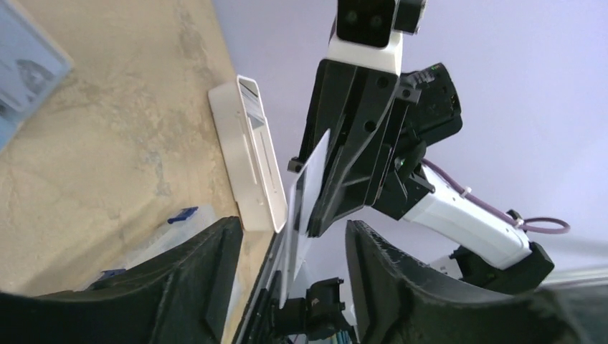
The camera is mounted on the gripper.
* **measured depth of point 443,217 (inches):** 14.9
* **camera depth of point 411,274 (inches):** 3.2
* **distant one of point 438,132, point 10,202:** point 438,132
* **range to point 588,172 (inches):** 25.7
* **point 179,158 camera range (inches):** 15.9
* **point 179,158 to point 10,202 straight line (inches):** 7.9
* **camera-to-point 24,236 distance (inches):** 8.3
